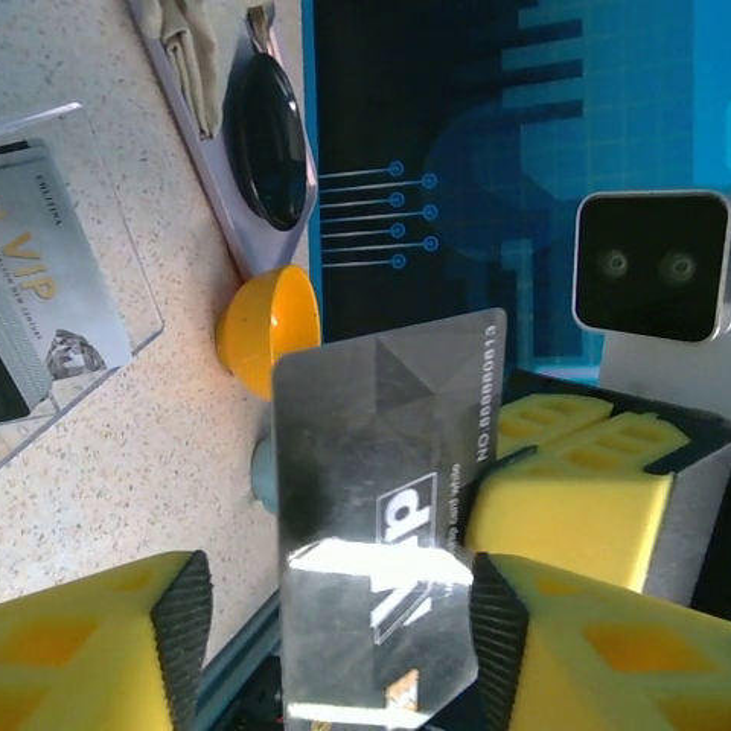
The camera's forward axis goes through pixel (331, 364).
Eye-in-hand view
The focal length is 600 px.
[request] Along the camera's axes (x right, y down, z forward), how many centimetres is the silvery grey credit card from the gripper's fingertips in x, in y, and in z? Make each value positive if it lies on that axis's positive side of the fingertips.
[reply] (0.7, -1.1, 0.8)
